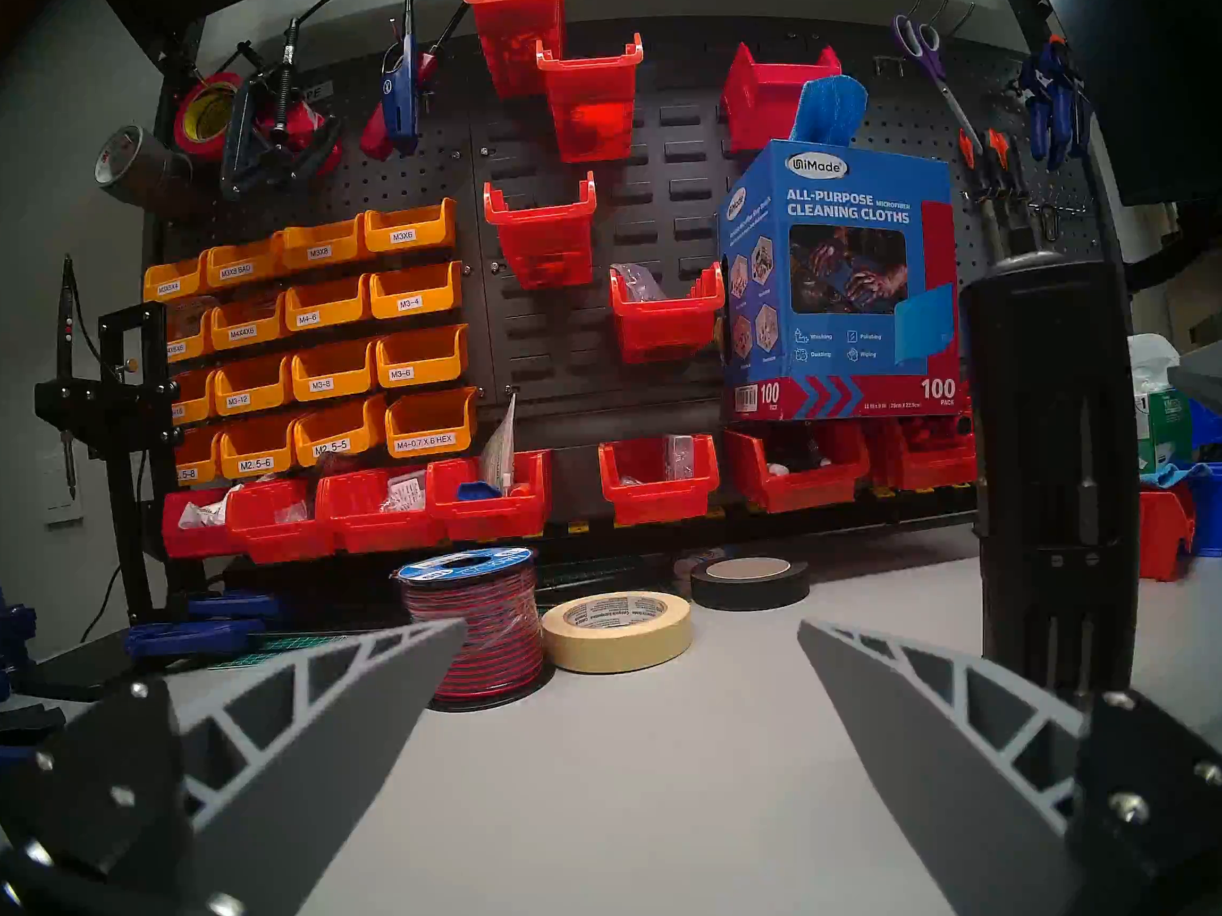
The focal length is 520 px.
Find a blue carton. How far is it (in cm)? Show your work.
Pixel: (836, 238)
Edges: (833, 146), (846, 417)
Apparent span = √((846 - 833)² + (417 - 146)²) = 271 px
Real span ≈ 23.4 cm
Distance from the camera = focal length × real span / apparent span = 520 × 23.4 / 271 = 44.9 cm
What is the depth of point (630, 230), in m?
0.617
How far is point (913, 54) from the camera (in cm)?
52.9
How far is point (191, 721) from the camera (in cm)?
5.8
